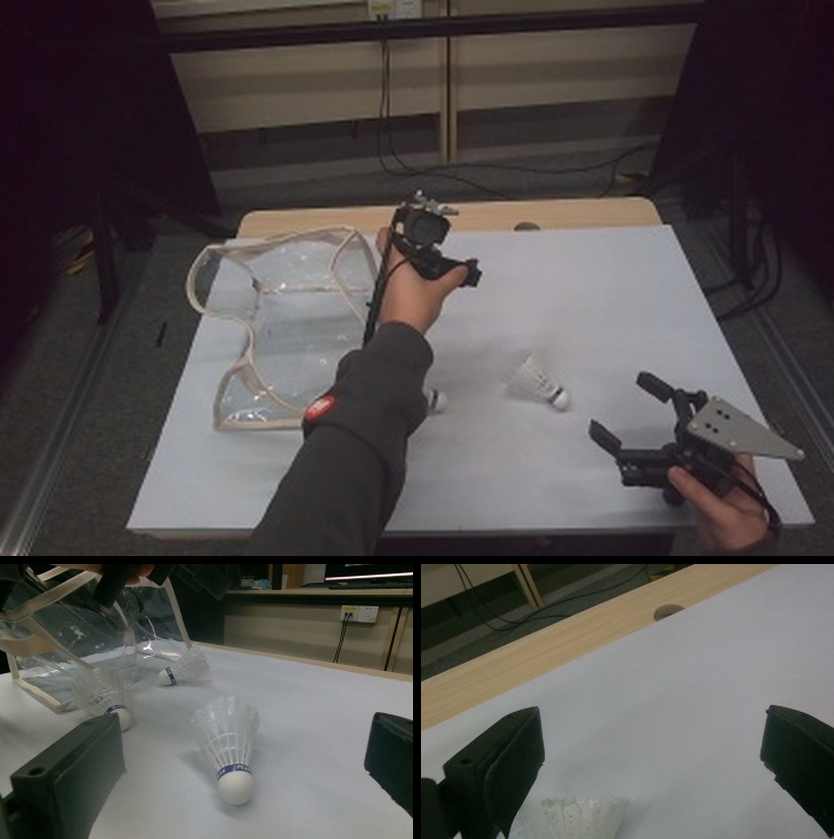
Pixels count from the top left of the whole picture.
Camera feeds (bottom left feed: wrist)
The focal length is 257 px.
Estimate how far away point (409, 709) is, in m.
0.302
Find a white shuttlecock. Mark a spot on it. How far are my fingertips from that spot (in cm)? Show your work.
Where the fingertips would meet: at (241, 719), depth ≈ 11.2 cm
White shuttlecock: at (231, 745), depth ≈ 19.4 cm
Forward = object depth - fingertip depth = 19.4 - 11.2 = 8.2 cm
Right of the fingertips ≈ -0.1 cm
Down from the fingertips ≈ 2.5 cm
Distance = √(forward² + right² + down²) = √(8.2² + (-0.1)² + 2.5²) = 8.6 cm
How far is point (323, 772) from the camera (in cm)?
21.1
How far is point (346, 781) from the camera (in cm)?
19.9
